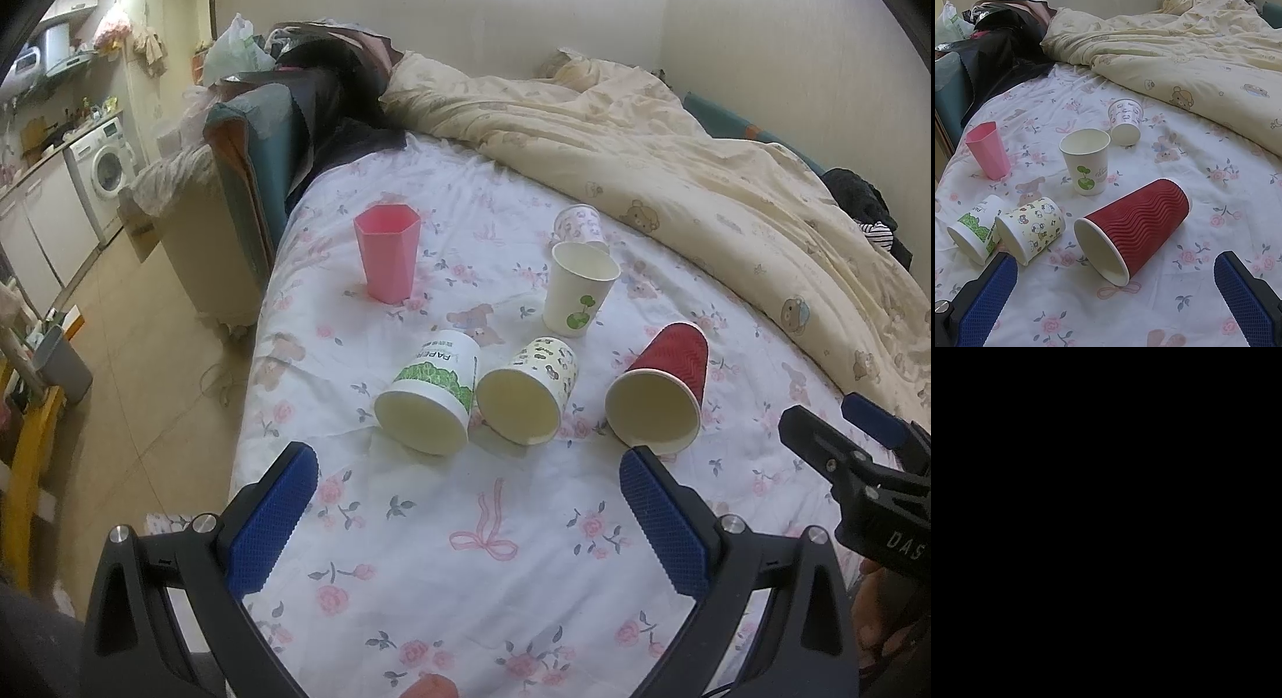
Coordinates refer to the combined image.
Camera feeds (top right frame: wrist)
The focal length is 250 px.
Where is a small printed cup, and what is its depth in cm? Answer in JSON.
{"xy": [1126, 120], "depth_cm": 41.9}
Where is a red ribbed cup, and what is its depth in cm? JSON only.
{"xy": [1131, 227], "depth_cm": 23.7}
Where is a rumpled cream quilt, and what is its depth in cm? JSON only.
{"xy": [1267, 86], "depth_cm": 40.5}
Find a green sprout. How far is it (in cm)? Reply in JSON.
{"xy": [1086, 183], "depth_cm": 34.9}
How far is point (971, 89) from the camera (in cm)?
58.0
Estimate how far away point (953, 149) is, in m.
0.536
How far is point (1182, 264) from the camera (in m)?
0.271
